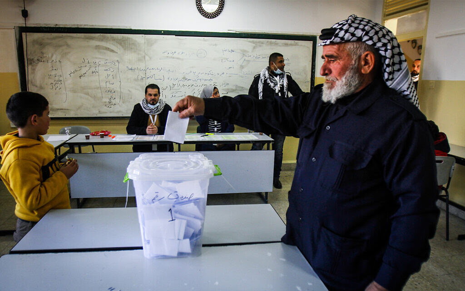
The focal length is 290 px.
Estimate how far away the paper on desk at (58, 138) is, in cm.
327.5
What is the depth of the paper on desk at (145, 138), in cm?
327.1
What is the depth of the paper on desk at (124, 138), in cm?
328.9
